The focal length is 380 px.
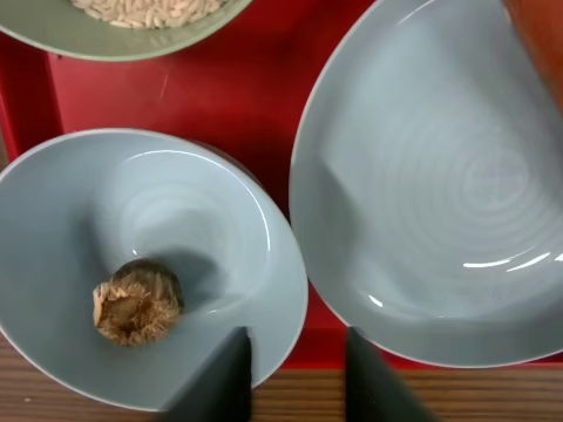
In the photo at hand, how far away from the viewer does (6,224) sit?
13.6 cm

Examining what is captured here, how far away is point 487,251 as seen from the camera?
0.177 meters

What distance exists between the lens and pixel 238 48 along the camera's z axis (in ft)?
0.496

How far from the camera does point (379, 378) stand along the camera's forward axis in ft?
0.216

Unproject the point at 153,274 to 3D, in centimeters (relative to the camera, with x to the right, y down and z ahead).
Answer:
(-5.6, 2.8, 17.0)

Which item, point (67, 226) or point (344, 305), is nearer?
point (67, 226)

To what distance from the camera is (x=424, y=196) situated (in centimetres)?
16.8

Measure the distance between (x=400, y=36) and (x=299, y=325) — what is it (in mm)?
118

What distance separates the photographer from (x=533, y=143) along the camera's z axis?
0.158m

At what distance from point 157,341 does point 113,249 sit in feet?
0.157

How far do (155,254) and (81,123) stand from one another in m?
0.064

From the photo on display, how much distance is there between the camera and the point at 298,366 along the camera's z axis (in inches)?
7.54

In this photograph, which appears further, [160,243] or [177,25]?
[160,243]

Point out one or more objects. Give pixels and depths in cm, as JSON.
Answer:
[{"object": "plate", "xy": [476, 201], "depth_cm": 16.8}, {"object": "red tray", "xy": [265, 95], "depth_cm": 15.7}, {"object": "small bowl", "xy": [42, 258], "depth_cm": 15.1}]

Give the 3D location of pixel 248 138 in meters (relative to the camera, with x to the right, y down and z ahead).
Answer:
(-0.014, -0.031, 0.164)

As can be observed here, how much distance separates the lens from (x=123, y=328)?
17.0 cm

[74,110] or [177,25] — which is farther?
[74,110]

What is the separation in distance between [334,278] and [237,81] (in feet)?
0.321
